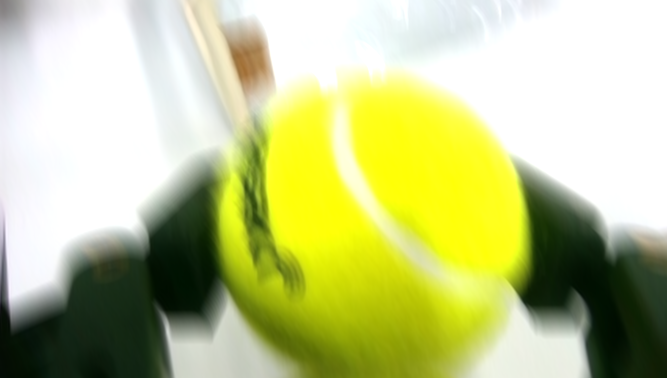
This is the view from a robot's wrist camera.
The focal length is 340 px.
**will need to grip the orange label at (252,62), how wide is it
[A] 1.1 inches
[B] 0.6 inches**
[B] 0.6 inches

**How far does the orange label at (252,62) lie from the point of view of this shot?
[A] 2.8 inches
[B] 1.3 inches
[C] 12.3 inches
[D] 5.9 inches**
[D] 5.9 inches

